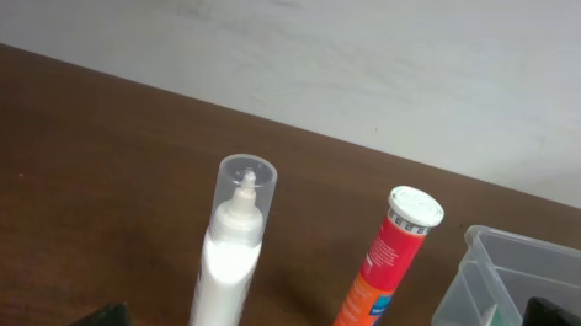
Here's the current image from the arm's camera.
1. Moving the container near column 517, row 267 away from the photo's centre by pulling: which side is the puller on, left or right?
right
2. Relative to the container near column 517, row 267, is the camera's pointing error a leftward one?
yes
